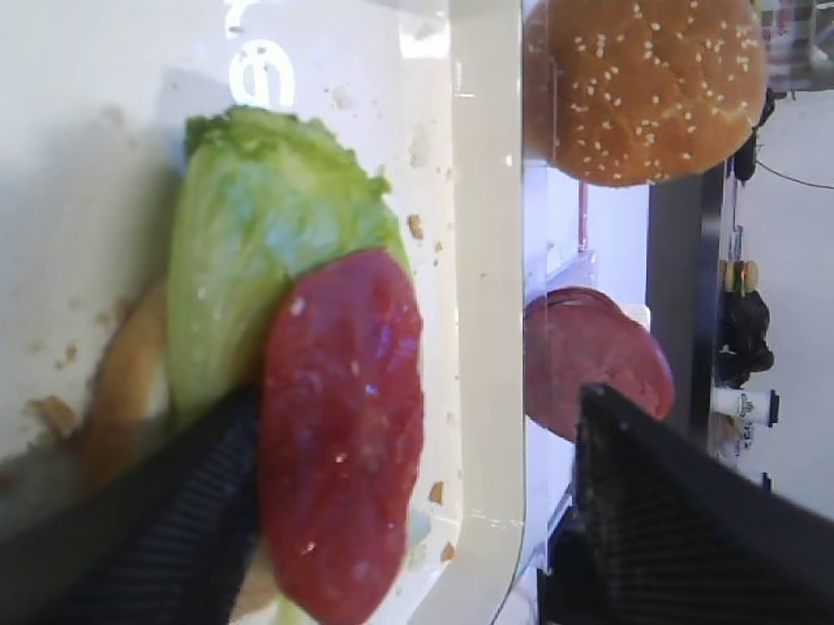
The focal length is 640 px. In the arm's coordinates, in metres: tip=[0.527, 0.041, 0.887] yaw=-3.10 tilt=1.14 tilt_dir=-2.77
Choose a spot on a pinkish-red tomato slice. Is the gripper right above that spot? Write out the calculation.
Pinkish-red tomato slice: at (345, 431)
Spot straight below the gripper: (367, 421)
Offset right in the picture ≈ -0.006 m
Offset up in the picture ≈ -0.001 m
Picture right, in the arm's axes = (cos(yaw), sin(yaw)) = (cos(-3.10), sin(-3.10)) = (-0.999, -0.042)
Picture up, in the arm's axes = (-sin(yaw), cos(yaw)) = (0.042, -0.999)
Move = offset right × picture right + offset up × picture up = -0.006 × (-0.999, -0.042) + (-0.001) × (0.042, -0.999) = (0.006, 0.001) m
Target = tip + move = (0.527, 0.041) + (0.006, 0.001) = (0.533, 0.042) m
Length of the move = √(0.006² + 0.001²) = 0.006 m
Lined up (within 0.02 m)? 0.006 < 0.02, so yes
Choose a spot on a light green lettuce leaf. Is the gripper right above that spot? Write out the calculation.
Light green lettuce leaf: at (262, 249)
Spot straight below the gripper: (367, 421)
Offset right in the picture ≈ -0.018 m
Offset up in the picture ≈ 0.035 m
Picture right, in the arm's axes = (cos(yaw), sin(yaw)) = (cos(-3.10), sin(-3.10)) = (-0.999, -0.042)
Picture up, in the arm's axes = (-sin(yaw), cos(yaw)) = (0.042, -0.999)
Move = offset right × picture right + offset up × picture up = -0.018 × (-0.999, -0.042) + 0.035 × (0.042, -0.999) = (0.019, -0.034) m
Target = tip + move = (0.527, 0.041) + (0.019, -0.034) = (0.546, 0.007) m
Length of the move = √(0.019² + (-0.034)²) = 0.039 m
Lined up (within 0.02 m)? 0.039 ≥ 0.02, so no
